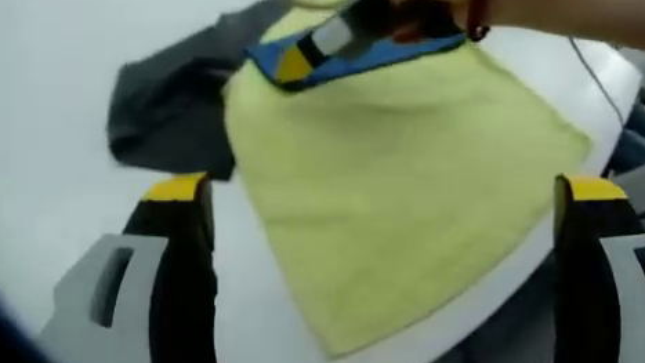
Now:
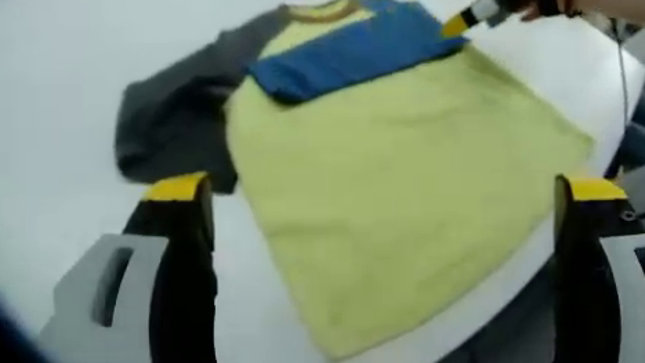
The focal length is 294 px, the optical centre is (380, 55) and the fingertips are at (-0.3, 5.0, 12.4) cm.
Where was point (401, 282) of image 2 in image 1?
[400, 276]
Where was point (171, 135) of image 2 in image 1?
[168, 116]
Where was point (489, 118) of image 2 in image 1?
[488, 113]
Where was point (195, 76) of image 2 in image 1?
[194, 58]
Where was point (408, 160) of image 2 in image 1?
[407, 152]
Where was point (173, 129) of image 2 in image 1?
[170, 110]
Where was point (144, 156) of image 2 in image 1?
[138, 137]
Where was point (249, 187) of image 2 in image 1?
[247, 172]
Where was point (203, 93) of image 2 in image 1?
[203, 74]
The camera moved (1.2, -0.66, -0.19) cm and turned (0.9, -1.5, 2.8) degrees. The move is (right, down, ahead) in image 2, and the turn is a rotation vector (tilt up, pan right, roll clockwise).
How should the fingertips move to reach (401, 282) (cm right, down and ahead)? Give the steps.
In image 1: (400, 276)
Lens distortion: too large to triangulate
Depth by eye ≈ 17.1 cm
Right of the camera ≈ 1.5 cm
Down from the camera ≈ 17.0 cm
From the fingertips = (right, down, depth) − fingertips = (1.5, 17.0, 17.1) − (-0.3, 5.0, 12.4) = (1.8, 12.0, 4.7) cm
Between the fingers? no
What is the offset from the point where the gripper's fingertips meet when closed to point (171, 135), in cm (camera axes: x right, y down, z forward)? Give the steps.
In image 1: (168, 116)
Lens distortion: too large to triangulate
Depth by eye ≈ 22.6 cm
Right of the camera ≈ -20.5 cm
Down from the camera ≈ 7.8 cm
From the fingertips = (right, down, depth) − fingertips = (-20.5, 7.8, 22.6) − (-0.3, 5.0, 12.4) = (-20.2, 2.8, 10.2) cm
Between the fingers? no
